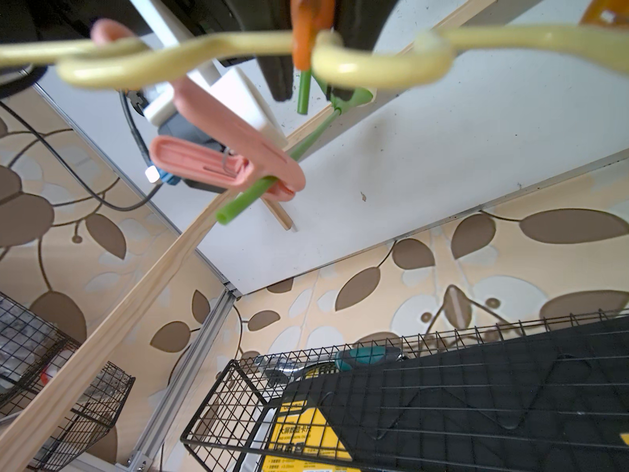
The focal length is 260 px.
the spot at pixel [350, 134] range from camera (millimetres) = 440
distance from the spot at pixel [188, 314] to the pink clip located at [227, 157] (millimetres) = 685
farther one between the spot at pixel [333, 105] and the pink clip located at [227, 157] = spot at pixel [333, 105]
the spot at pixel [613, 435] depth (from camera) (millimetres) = 111
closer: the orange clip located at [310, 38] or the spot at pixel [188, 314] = orange clip located at [310, 38]
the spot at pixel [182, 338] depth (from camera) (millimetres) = 666
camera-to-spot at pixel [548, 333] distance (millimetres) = 158
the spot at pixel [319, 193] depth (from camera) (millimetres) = 514
